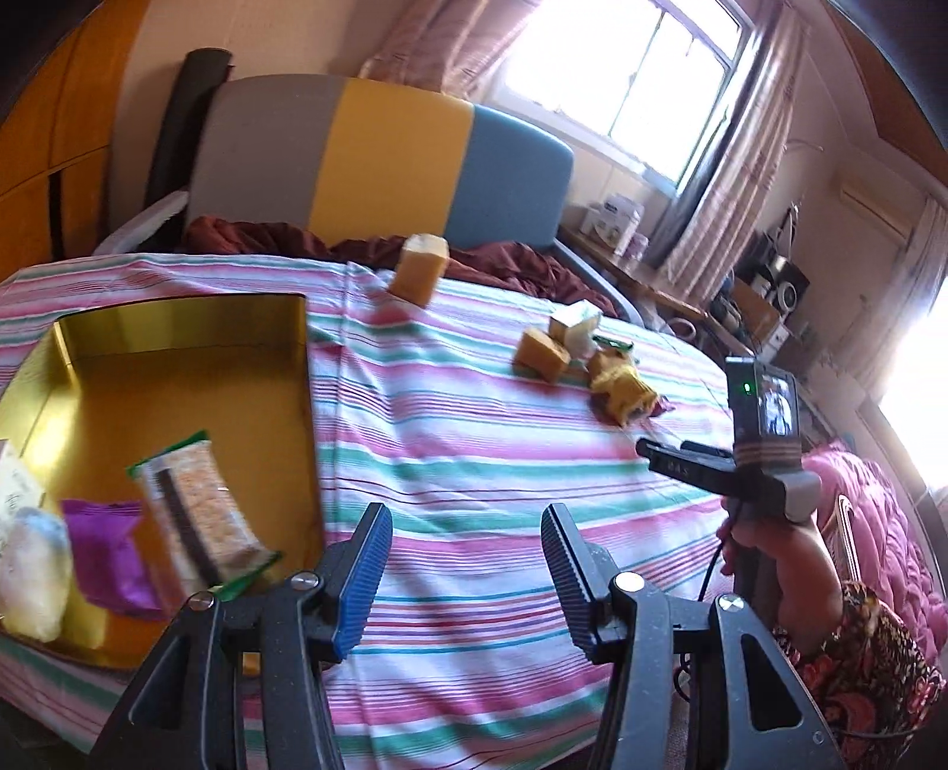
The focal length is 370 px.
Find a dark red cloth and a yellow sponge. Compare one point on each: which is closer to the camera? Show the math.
Dark red cloth: pixel (511, 266), depth ≈ 69.8 cm
Yellow sponge: pixel (538, 351), depth ≈ 39.6 cm
Compare the depths: 39.6 < 69.8
Closer to the camera: yellow sponge
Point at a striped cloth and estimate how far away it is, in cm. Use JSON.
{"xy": [466, 672], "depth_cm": 15.6}
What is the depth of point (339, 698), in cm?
12.5
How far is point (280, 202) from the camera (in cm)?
75.4
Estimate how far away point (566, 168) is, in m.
0.96
